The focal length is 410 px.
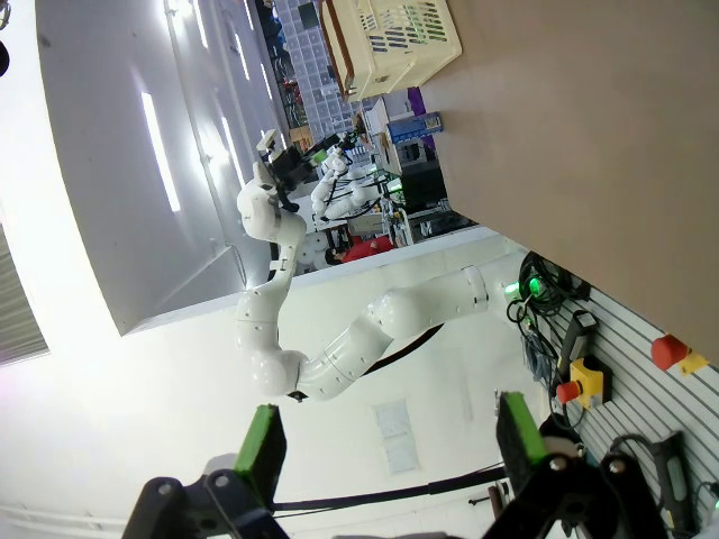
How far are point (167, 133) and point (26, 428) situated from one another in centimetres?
264.5

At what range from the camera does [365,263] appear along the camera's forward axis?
1881mm

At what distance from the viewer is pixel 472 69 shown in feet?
2.004

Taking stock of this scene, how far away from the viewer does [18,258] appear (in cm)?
180.0

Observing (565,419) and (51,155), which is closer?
(565,419)

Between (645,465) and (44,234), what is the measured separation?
265.0 centimetres

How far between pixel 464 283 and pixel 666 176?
64.0cm

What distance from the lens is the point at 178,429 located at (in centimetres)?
206.3

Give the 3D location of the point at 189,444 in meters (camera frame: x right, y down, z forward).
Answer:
(-1.002, 0.974, 2.092)

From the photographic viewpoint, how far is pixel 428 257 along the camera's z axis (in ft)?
5.769

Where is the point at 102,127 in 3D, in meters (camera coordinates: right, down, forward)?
(-1.628, -0.953, 2.072)

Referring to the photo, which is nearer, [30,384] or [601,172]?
[601,172]

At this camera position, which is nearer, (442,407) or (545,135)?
(545,135)

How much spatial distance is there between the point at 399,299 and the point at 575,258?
44.4 cm

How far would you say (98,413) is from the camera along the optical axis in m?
2.064

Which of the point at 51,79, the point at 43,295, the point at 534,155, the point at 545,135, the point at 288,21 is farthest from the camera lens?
the point at 288,21

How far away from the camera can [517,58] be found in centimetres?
45.1

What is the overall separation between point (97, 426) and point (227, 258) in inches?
81.43

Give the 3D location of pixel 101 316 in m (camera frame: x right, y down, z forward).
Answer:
(-1.420, 0.209, 1.903)

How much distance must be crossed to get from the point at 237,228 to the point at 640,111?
4.228 meters

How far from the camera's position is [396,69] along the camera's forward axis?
2.155 feet

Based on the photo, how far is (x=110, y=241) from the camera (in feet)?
6.739

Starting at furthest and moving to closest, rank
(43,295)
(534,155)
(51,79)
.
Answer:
(43,295)
(51,79)
(534,155)
